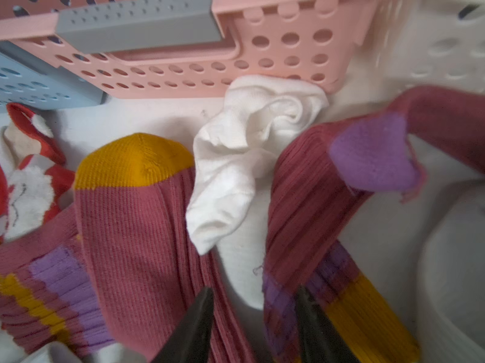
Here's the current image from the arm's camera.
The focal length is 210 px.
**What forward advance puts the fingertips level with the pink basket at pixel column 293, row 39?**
2.1 in

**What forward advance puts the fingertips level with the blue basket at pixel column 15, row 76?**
3.8 in

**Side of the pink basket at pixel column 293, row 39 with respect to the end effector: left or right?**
right

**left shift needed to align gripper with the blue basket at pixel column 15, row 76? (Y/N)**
Y

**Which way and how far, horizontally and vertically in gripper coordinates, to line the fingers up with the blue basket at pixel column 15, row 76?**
left 6.8 in, up 3.3 in

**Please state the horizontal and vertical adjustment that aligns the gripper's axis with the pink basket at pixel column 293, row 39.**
right 0.7 in, up 3.9 in

